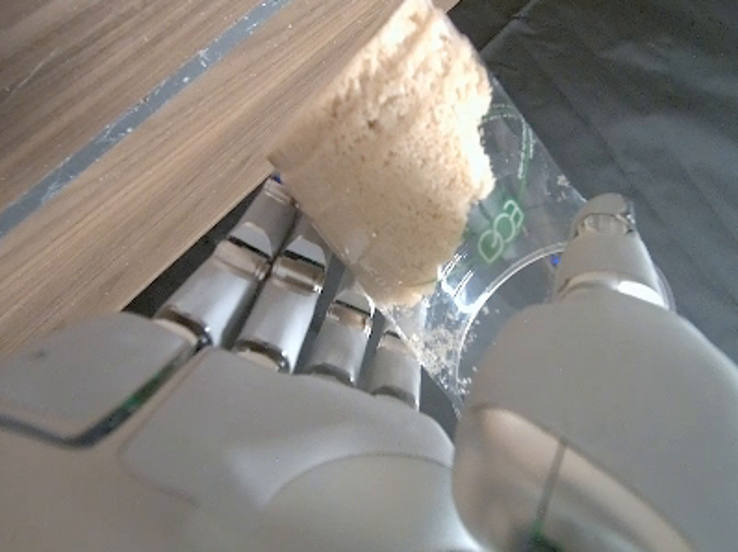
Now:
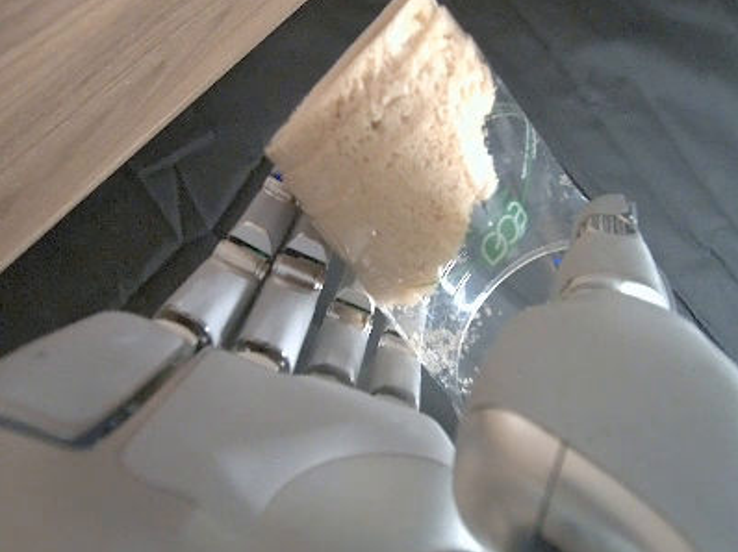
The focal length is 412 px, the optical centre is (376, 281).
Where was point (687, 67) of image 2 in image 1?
[724, 137]
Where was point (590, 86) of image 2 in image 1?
[628, 156]
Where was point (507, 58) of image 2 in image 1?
[546, 130]
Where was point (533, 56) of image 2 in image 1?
[572, 130]
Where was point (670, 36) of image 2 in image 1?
[707, 108]
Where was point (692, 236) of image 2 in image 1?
[733, 300]
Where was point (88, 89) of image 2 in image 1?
[193, 187]
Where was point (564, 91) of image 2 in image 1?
[603, 162]
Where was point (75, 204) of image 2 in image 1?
[163, 271]
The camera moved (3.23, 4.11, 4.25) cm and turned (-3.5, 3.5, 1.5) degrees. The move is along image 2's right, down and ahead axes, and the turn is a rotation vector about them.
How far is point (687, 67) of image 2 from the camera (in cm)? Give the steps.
Match in image 1: (724, 137)
Lens distortion: small, but non-square pixels can throw off triangulation
Estimated depth: about 67.5 cm
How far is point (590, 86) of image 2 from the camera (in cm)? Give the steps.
Match in image 1: (628, 156)
Lens distortion: small, but non-square pixels can throw off triangulation
Estimated depth: about 63.3 cm
